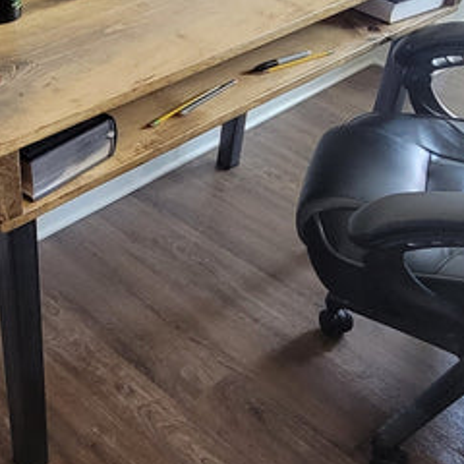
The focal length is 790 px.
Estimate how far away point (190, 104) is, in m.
1.243
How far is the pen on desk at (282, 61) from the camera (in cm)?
139.3
